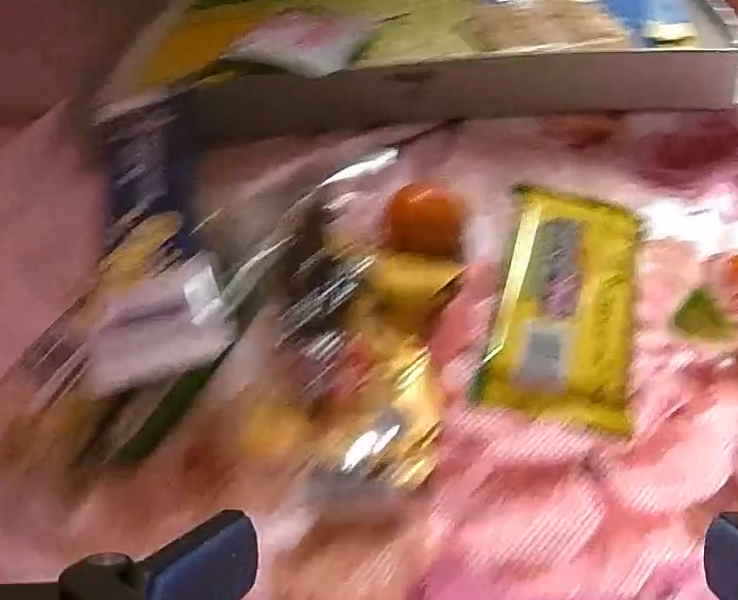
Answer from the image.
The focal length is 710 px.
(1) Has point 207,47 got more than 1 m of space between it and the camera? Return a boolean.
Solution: False
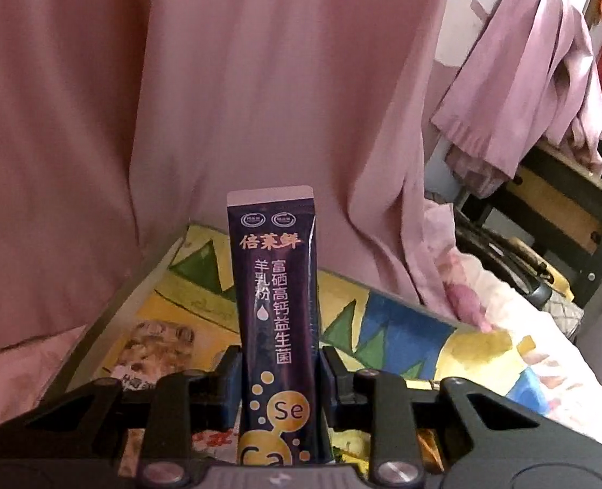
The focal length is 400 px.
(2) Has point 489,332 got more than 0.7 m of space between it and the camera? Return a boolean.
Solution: False
